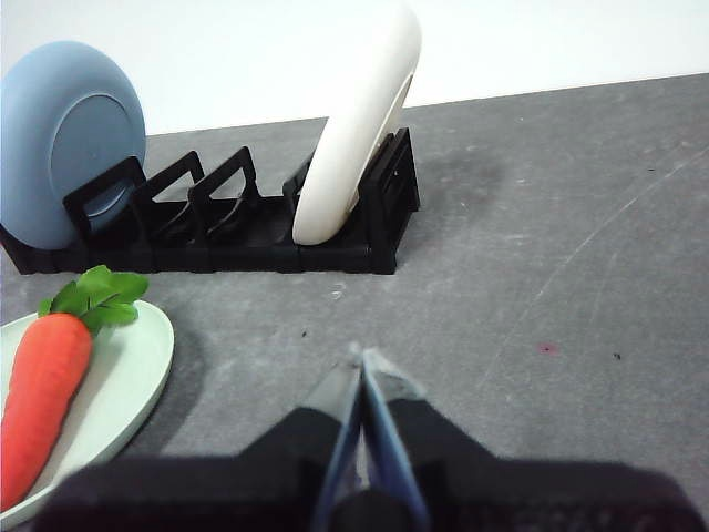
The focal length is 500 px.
If you measured from the camera, how much farther would pixel column 532, row 164 be than the plate @ column 122, row 377? Round it. Say it as you would aloud.
Seventeen centimetres.
If you measured from the camera, how much farther would pixel column 657, row 63 be than the carrot @ column 42, row 394? Round it. Say it as you would aloud.
Thirty-five centimetres.
If you measured from the camera, how much farther would pixel column 260, row 125 be than pixel column 532, row 266? Round it. Say it as you would aloud.
Forty-seven centimetres.
If you measured from the camera, how much farther would pixel column 639, row 133 be than pixel column 106, row 339? Round it. Say it as you would aloud.
Thirteen centimetres.
Is the camera more than 200 centimetres away from pixel column 209, row 108?
Nope.
Between pixel column 639, row 133 and the plate @ column 122, row 377, how far is it? Round it. Say it as you would aloud.
Fifty-three centimetres.
